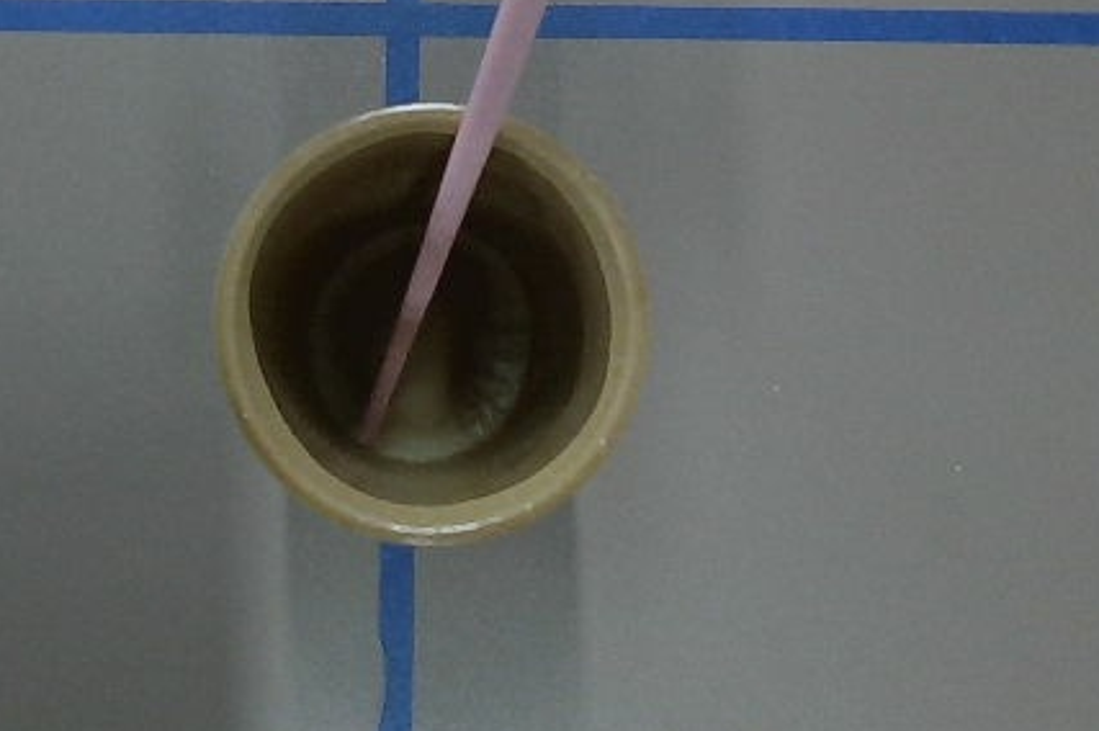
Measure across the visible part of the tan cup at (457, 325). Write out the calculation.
True span ≈ 8.0 cm
Endpoints: (217, 325), (644, 325)
Span in the image = 644 - 217 = 427 px
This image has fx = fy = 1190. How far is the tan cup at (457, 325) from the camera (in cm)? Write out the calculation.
Distance from the camera = focal length * true span / span in the image = 1190 * 8.0 / 427 = 22.3 cm
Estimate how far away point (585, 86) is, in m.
0.354
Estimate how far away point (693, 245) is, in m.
0.352
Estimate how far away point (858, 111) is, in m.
0.356
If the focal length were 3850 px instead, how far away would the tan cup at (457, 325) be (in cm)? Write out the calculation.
Distance from the camera = focal length * true span / span in the image = 3850 * 8.0 / 427 = 72.1 cm
